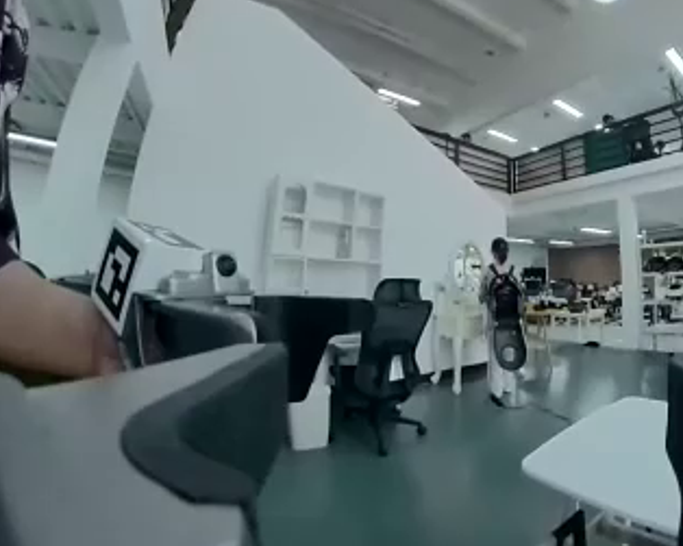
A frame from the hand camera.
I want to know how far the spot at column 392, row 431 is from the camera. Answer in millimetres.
~2628 mm.

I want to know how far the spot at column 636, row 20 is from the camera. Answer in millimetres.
~3023 mm.

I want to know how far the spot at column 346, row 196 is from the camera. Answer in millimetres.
~3228 mm.

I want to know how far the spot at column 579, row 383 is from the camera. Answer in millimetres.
~2973 mm.

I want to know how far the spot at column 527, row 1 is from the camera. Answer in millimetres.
~4102 mm.

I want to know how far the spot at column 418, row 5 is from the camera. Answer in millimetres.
~4865 mm.

